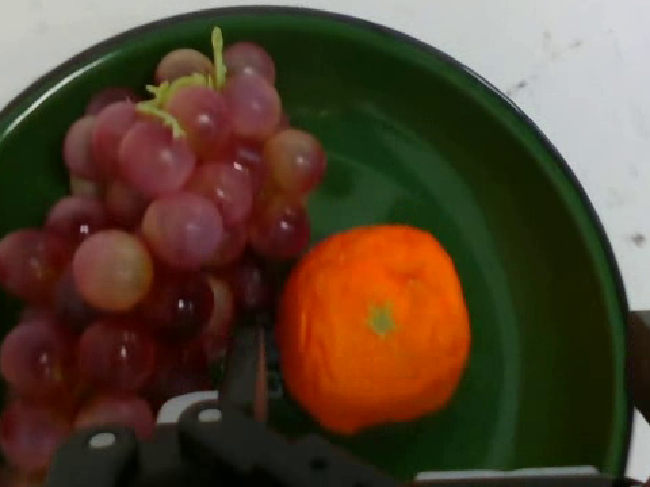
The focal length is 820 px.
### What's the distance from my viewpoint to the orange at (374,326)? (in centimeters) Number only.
23.1

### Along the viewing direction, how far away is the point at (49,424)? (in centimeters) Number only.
21.1

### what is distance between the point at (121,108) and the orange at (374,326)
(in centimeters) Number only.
9.5

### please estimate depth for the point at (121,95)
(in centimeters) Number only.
26.6

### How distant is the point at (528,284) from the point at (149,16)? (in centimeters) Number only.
17.0

